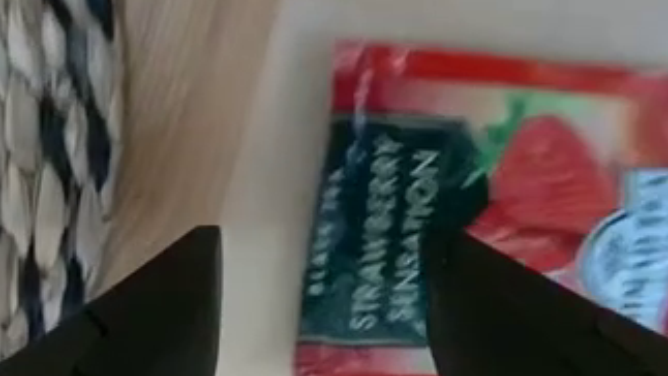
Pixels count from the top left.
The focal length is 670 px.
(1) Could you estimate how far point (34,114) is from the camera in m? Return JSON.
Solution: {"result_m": 0.098}
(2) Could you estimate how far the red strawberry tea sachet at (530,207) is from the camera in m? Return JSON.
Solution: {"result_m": 0.120}
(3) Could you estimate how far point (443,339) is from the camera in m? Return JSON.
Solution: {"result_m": 0.098}
